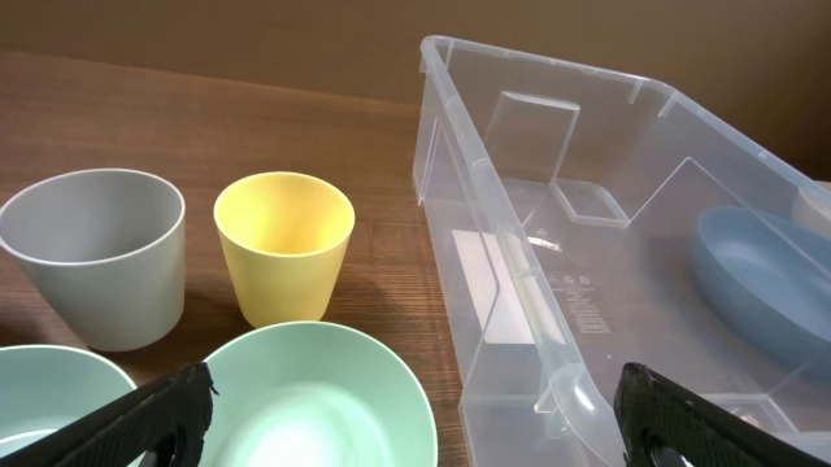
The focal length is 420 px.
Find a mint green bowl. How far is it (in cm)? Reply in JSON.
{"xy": [321, 406], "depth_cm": 24.1}
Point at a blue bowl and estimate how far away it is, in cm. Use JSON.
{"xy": [766, 289], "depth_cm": 32.9}
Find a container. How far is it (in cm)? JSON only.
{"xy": [575, 167], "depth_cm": 49.5}
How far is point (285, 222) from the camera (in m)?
0.281
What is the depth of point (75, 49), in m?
0.499
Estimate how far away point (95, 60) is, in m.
0.509
